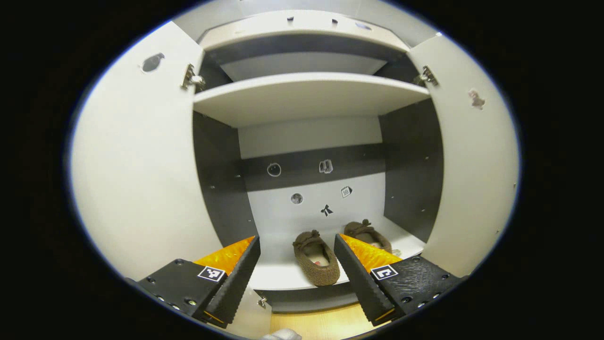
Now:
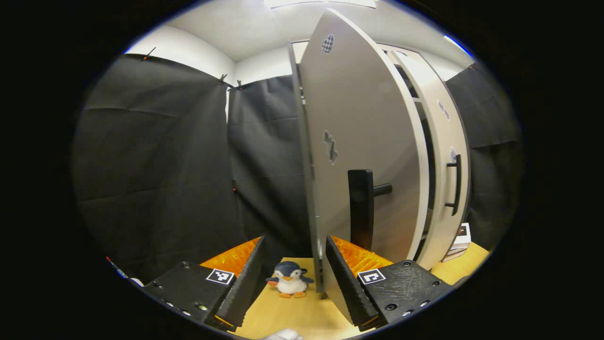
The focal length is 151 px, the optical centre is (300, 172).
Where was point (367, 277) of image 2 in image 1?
on the gripper
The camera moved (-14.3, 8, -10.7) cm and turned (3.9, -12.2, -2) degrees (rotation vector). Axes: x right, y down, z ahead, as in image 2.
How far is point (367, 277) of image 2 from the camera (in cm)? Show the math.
In image 1: it moves with the camera, so can't triangulate
Estimated depth ≈ 5.9 cm
